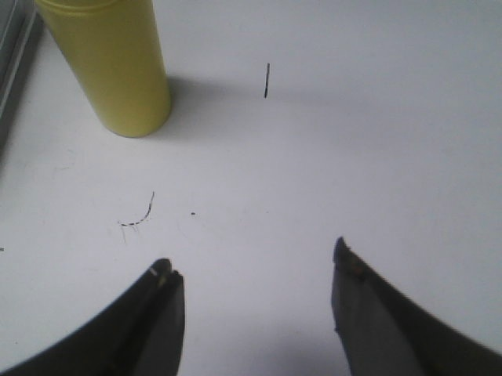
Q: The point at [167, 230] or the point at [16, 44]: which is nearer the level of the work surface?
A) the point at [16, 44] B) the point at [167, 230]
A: B)
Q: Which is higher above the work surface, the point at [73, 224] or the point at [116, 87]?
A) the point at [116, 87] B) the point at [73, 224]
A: A)
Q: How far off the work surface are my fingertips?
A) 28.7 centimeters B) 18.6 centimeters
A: B)
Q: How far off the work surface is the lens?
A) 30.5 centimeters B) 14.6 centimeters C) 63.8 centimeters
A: A)
